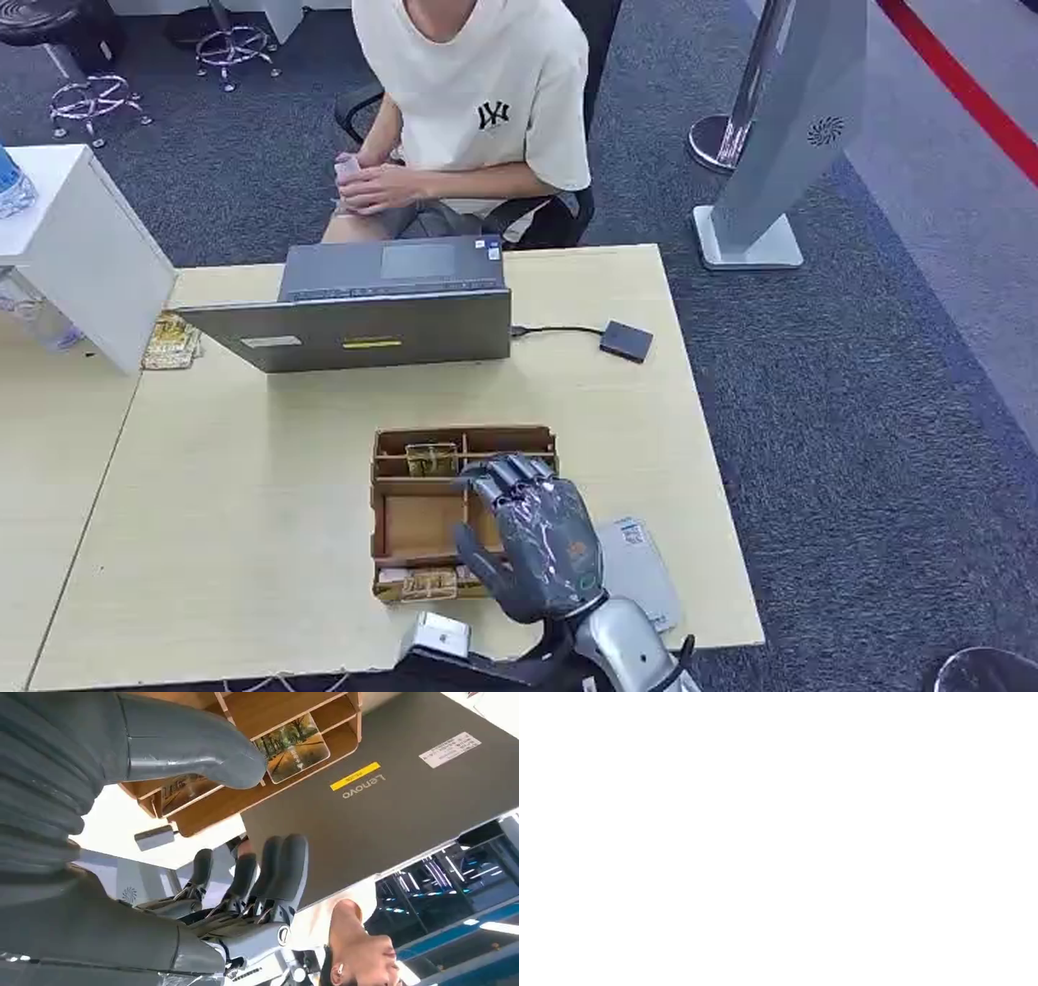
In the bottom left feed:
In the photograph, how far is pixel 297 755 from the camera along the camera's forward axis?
0.746ft

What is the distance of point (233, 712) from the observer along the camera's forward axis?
0.23m

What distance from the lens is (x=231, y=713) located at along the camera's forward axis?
0.744 ft

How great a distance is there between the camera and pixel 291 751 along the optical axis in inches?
8.98

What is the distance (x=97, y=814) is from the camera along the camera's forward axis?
1.233 feet
